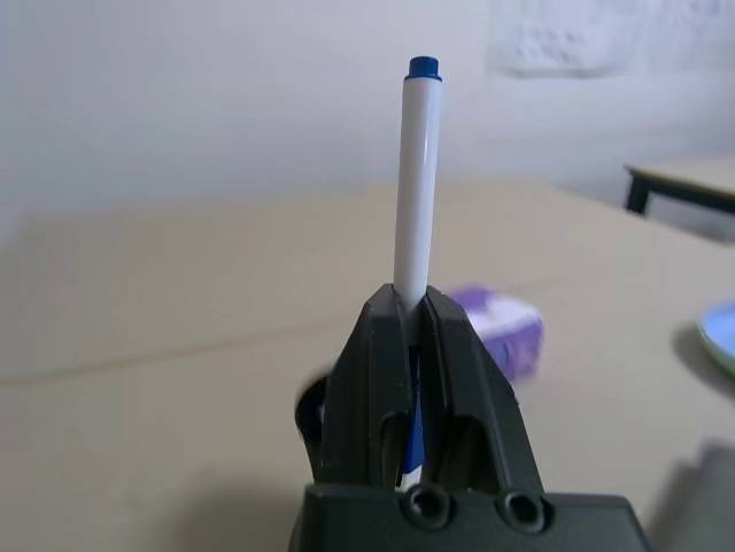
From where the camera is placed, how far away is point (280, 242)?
2.384 feet

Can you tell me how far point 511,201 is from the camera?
0.908m

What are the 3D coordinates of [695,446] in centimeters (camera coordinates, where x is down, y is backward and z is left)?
(13.2, -35.2, -25.8)

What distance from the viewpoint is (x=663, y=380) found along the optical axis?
16.73 inches

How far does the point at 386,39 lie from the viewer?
3.491 feet

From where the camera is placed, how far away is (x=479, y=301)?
42.8 centimetres

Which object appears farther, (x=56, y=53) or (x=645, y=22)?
(x=645, y=22)

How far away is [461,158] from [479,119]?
0.377ft

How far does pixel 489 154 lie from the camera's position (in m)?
1.299

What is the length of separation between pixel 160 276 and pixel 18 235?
0.347 metres

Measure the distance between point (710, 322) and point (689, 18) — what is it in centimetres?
139.5

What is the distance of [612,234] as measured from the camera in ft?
2.470

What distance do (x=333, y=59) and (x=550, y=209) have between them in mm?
594

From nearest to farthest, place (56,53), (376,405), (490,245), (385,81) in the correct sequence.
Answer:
1. (376,405)
2. (490,245)
3. (56,53)
4. (385,81)

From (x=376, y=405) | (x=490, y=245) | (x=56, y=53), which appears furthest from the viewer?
(x=56, y=53)

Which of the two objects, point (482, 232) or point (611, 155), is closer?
point (482, 232)

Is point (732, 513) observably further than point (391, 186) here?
No

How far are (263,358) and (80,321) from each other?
239mm

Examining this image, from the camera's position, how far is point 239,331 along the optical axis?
0.501 m

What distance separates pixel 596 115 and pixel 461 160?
1.633 feet

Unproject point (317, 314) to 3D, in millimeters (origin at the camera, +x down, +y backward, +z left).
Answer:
(42, -531, 59)

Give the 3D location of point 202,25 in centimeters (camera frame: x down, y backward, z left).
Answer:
(-51.6, -91.4, 33.7)

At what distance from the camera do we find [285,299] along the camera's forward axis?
56.4 centimetres
